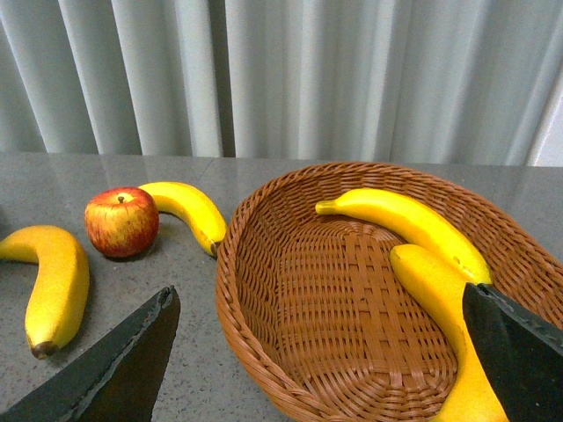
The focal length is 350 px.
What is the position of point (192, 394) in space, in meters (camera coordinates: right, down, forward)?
(-0.063, 0.124, 0.242)

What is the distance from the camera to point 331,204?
402 mm

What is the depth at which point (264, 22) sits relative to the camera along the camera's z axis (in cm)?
55.2

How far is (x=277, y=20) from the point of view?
0.556 meters

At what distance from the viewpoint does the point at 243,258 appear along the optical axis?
294 millimetres

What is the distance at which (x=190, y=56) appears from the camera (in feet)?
1.852

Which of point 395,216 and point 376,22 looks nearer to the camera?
point 395,216

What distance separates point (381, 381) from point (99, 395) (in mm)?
220

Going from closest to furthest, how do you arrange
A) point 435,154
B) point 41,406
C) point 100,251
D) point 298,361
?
point 41,406 < point 298,361 < point 100,251 < point 435,154

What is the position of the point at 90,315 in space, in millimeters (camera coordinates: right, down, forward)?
(-167, 87, 302)

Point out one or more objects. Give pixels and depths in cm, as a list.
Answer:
- brown wicker basket (369, 170): 41.9 cm
- red apple (121, 222): 34.4 cm
- pale curtain (290, 79): 59.6 cm

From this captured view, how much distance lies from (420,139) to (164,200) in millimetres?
467

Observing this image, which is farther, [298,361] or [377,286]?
[377,286]

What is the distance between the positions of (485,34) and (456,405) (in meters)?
0.554

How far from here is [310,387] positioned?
0.774ft

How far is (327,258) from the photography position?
1.170ft

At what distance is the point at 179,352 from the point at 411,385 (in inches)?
6.76

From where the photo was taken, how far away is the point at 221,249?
0.283 m
